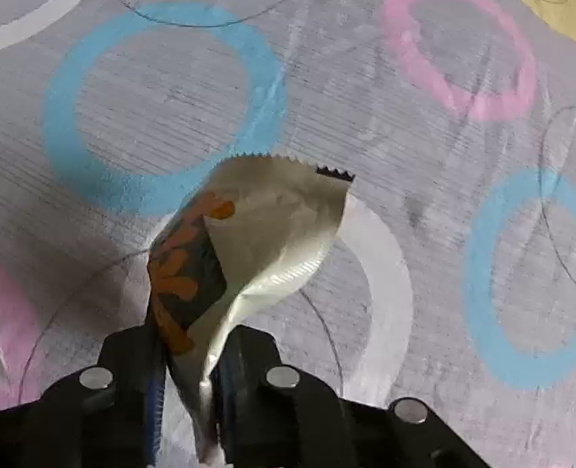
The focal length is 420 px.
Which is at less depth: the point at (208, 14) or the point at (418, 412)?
Looks like the point at (418, 412).

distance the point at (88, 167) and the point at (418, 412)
approx 141 mm

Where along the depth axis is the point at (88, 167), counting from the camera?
Maybe 148 mm.

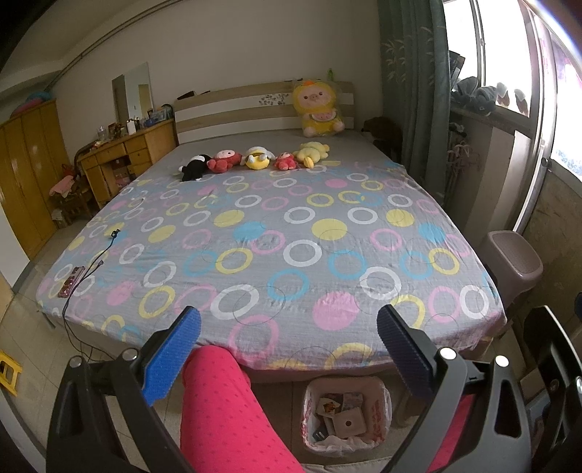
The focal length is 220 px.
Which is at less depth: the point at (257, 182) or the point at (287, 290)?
Looks like the point at (287, 290).

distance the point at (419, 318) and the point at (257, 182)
approx 864 mm

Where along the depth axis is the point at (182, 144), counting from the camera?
Maybe 1977 mm.

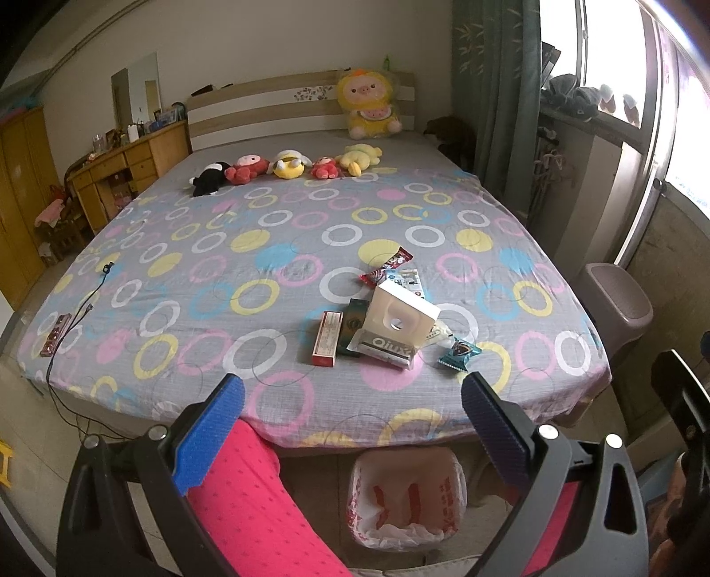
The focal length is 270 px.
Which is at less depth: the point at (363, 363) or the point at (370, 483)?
Looks like the point at (363, 363).

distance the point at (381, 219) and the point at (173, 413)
approx 690 mm

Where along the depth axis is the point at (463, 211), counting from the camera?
Maybe 795 mm.

